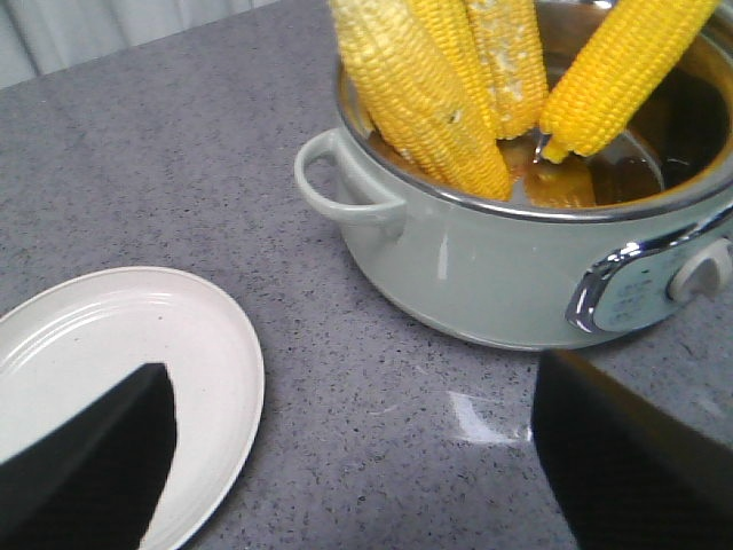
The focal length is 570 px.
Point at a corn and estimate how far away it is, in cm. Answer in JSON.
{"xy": [639, 40], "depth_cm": 32.5}
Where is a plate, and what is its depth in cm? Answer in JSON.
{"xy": [87, 331], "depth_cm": 38.0}
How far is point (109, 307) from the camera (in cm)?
38.7
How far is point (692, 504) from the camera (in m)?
0.070
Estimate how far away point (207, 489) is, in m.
0.303
